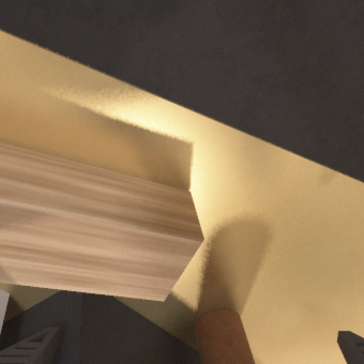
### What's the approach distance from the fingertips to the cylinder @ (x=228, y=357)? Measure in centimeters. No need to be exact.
3 centimeters.

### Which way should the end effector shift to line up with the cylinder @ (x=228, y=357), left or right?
Right.

